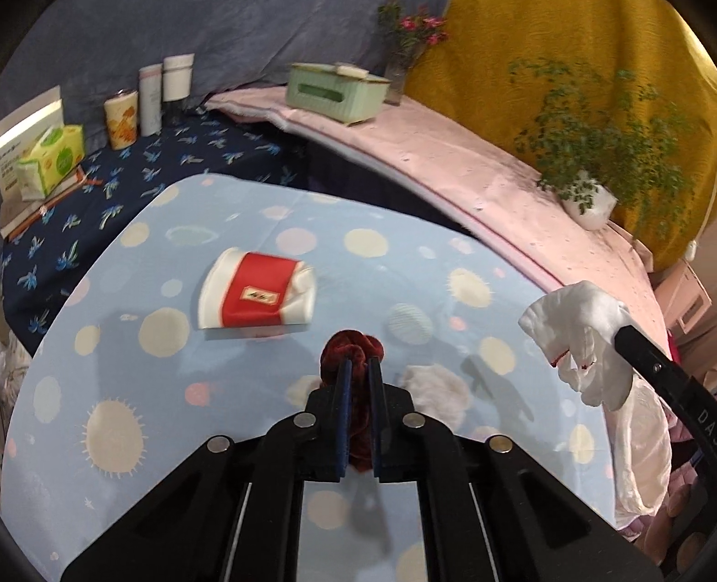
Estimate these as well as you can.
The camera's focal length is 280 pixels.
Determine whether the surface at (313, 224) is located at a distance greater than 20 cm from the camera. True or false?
True.
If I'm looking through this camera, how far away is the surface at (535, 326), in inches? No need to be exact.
About 6 in.
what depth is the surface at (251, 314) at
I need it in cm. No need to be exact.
Around 20 cm.
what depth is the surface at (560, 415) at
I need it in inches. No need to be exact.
Its depth is about 9 in.
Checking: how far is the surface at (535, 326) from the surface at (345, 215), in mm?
Roughly 272 mm.
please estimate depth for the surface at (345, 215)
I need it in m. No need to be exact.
It's roughly 0.36 m from the lens.
